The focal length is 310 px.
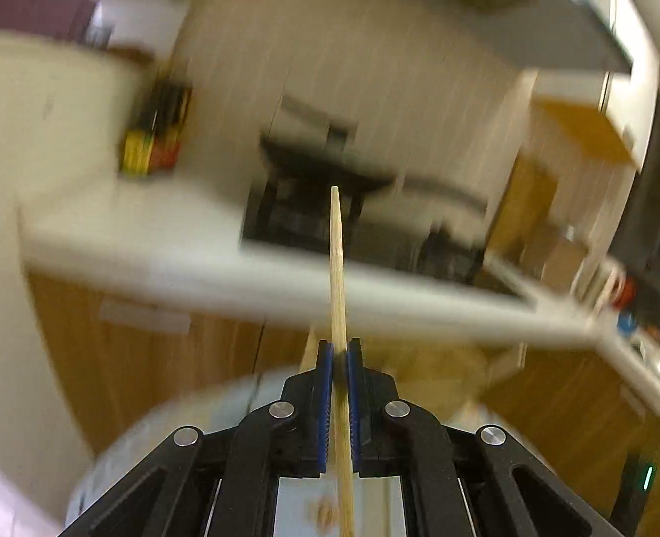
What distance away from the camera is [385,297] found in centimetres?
45.1

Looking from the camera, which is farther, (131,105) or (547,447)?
(547,447)

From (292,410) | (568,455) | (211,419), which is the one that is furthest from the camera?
(568,455)

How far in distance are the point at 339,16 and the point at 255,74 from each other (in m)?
0.32

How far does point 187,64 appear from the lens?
2.224ft

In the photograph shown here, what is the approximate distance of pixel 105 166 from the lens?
1.666 feet

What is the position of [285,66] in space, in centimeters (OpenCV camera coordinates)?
(-13.7, -59.2, 75.1)

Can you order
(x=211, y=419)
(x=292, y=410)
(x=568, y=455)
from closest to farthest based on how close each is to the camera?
(x=292, y=410), (x=211, y=419), (x=568, y=455)

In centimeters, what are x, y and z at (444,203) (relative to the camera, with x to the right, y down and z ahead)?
(42.2, -24.3, 105.8)

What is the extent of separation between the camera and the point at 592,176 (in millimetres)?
1063

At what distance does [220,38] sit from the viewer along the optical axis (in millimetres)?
664

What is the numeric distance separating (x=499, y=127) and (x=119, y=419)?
57.38 inches

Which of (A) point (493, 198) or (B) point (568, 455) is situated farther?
(A) point (493, 198)

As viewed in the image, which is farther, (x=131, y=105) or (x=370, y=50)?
(x=370, y=50)

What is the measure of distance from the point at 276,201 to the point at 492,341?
0.55 metres

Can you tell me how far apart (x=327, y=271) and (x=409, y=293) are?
0.464 feet

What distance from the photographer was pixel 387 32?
0.74 meters

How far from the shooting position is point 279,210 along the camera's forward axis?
2.115 feet

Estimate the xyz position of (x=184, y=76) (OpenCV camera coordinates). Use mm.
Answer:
(-375, -489, 604)

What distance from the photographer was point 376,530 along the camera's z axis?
22.4 centimetres

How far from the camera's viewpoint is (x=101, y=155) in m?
0.48

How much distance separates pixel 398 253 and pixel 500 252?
754mm

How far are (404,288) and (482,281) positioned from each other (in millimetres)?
317
